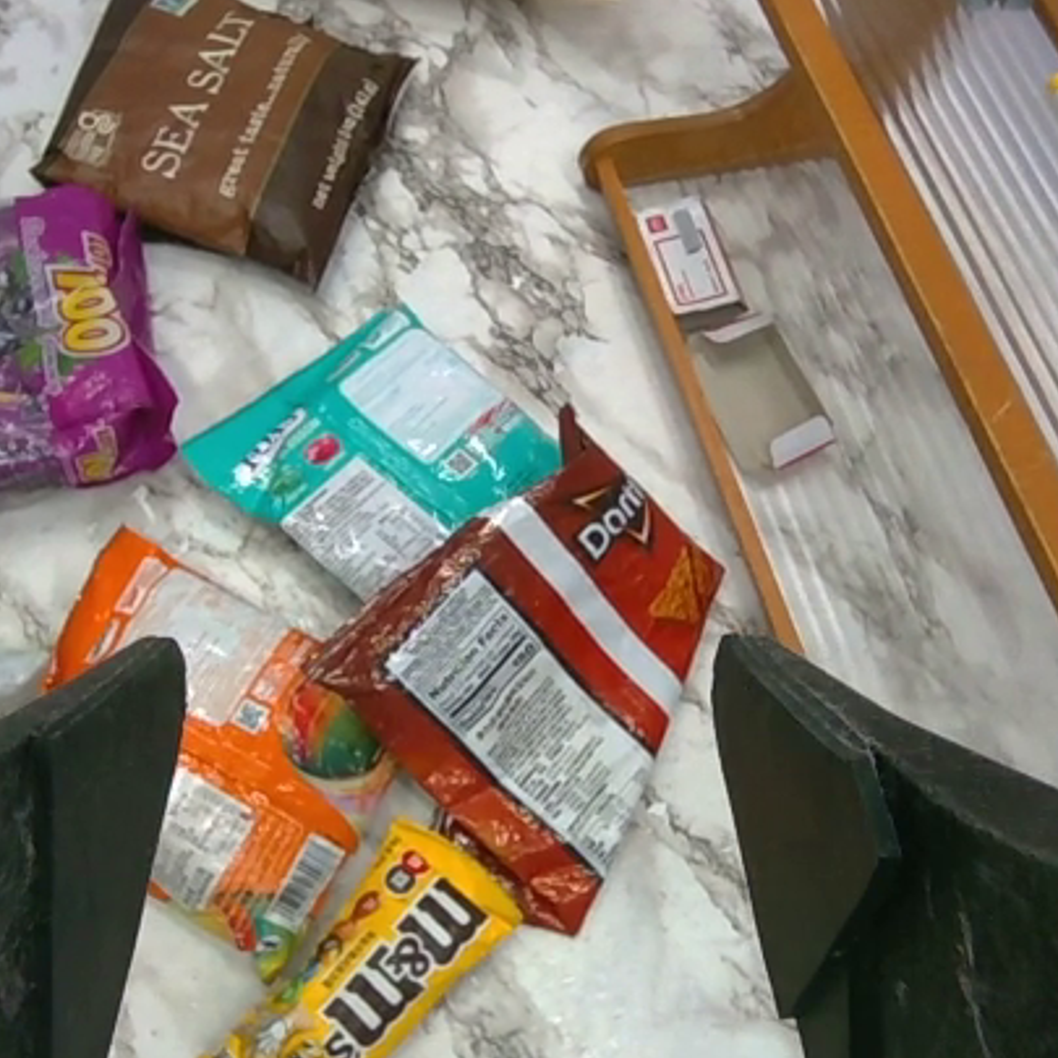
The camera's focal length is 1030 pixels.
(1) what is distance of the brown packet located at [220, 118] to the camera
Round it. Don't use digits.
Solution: Twenty inches
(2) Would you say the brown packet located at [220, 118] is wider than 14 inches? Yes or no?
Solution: No
